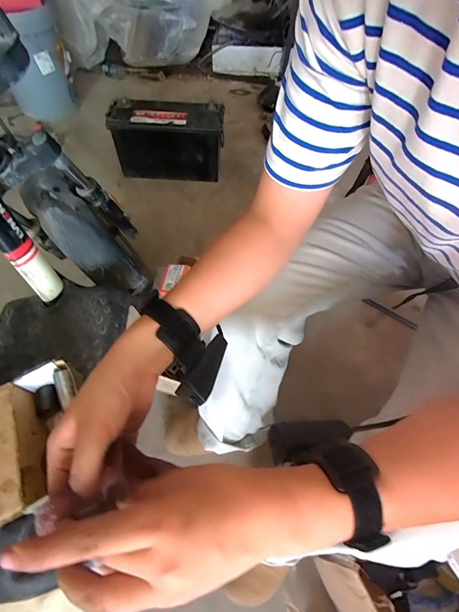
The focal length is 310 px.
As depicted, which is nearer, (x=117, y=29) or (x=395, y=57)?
(x=395, y=57)

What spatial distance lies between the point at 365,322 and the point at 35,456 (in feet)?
2.597

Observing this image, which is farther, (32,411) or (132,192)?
(132,192)

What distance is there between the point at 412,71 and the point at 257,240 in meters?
0.174

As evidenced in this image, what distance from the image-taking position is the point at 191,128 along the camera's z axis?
1.037m

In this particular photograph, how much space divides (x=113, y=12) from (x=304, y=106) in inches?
66.63

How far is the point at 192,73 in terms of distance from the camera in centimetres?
162.4

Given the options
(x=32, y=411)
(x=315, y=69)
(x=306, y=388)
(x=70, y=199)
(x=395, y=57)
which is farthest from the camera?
(x=306, y=388)

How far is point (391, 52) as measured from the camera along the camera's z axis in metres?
0.191

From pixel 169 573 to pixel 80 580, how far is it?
56mm

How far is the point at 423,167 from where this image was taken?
214 mm

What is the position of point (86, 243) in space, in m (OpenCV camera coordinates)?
(-0.285, -0.125, 0.613)

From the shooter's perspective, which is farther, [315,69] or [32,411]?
[32,411]

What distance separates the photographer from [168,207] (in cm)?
114.6

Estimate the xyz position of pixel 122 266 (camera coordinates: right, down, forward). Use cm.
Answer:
(-22.9, -8.5, 65.8)

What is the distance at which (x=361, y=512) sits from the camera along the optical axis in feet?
0.654

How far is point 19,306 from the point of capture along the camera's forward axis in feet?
1.920

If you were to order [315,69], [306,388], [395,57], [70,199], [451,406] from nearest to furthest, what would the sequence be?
[395,57], [315,69], [451,406], [70,199], [306,388]

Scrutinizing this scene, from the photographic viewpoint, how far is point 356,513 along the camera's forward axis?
7.86 inches

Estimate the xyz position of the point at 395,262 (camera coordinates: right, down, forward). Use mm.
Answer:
(238, -63, 439)

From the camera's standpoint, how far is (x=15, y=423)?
1.262ft

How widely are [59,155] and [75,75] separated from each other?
1.309m

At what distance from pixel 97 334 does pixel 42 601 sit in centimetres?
33.0
